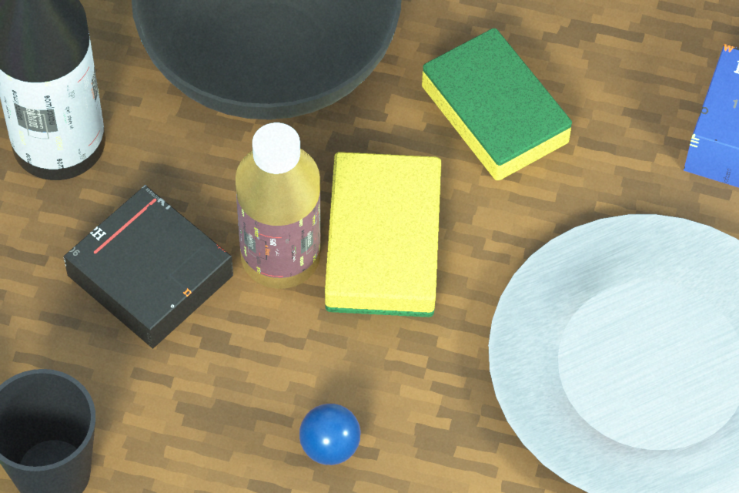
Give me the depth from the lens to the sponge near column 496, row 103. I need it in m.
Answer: 1.58 meters
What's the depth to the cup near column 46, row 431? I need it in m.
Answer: 1.46 meters
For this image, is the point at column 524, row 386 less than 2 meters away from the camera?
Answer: yes
